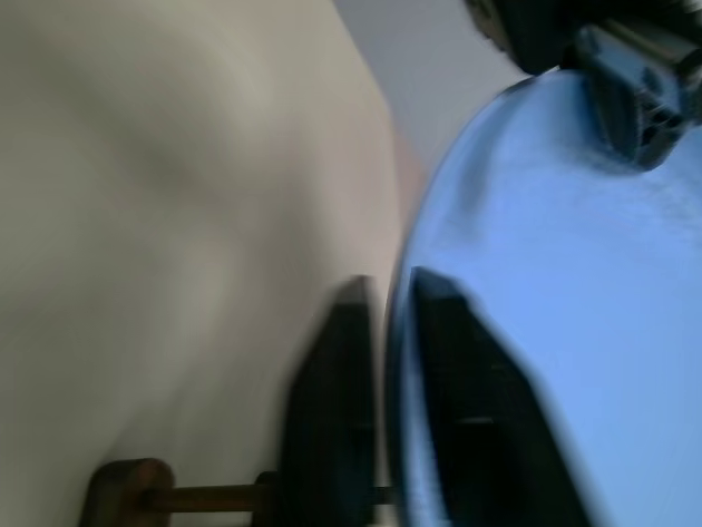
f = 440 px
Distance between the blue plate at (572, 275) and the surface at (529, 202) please 2.6 centimeters.
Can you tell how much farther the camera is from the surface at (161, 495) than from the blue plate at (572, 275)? 3.0 centimeters.
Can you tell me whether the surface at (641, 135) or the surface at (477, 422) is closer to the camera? The surface at (477, 422).
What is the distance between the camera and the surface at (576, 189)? 14.0 centimeters.
